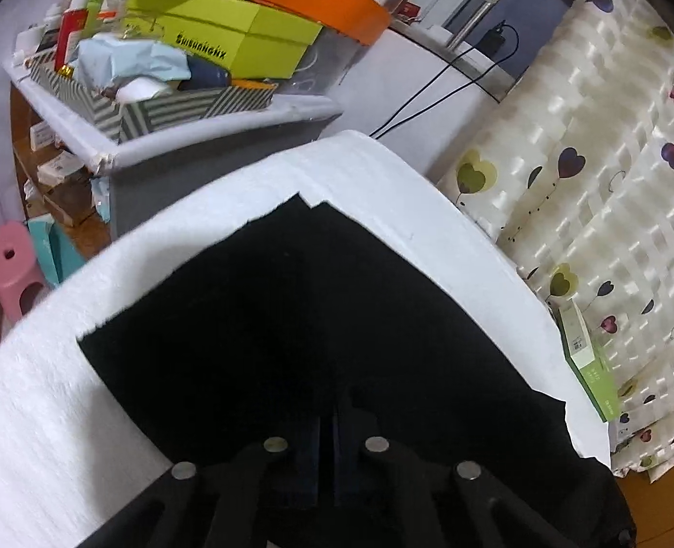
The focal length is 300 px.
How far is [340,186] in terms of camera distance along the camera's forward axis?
0.847ft

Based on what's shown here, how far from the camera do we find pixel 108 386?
0.081m

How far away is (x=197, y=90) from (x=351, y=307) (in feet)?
0.770

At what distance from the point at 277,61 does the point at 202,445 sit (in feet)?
1.328

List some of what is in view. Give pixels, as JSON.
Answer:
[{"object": "white counter", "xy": [29, 424]}]

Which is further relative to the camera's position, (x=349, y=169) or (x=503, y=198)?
(x=503, y=198)

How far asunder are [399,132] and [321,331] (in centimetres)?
50.8

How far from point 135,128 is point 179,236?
13.2cm

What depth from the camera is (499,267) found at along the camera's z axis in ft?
1.230

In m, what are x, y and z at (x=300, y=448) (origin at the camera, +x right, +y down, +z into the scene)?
(-0.010, 0.049, 0.073)

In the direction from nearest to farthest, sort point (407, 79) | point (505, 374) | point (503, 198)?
1. point (505, 374)
2. point (503, 198)
3. point (407, 79)

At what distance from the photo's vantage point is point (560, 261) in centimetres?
48.3

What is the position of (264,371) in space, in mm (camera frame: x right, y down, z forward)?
(-30, 40, 117)

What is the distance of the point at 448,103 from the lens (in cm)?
45.8

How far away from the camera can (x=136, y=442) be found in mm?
76

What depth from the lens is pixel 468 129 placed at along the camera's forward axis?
0.469 metres

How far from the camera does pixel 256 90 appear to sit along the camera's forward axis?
0.285 metres

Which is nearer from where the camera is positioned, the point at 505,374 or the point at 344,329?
the point at 344,329
